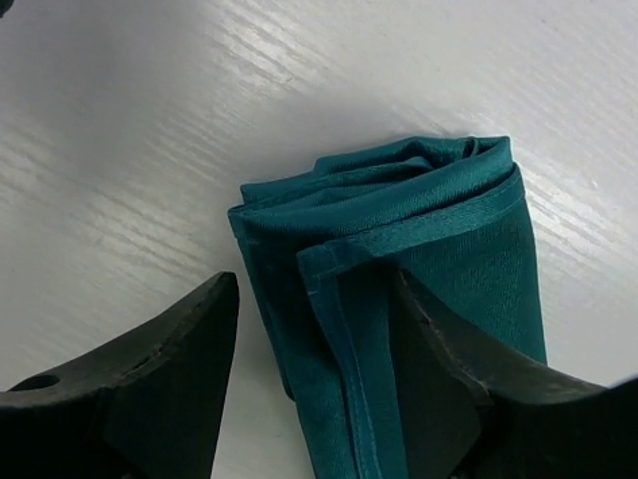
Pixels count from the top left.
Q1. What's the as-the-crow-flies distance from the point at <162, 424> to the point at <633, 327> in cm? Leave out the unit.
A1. 16.7

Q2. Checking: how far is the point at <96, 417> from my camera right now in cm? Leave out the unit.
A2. 6.3

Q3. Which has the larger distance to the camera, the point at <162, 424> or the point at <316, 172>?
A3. point at <316, 172>

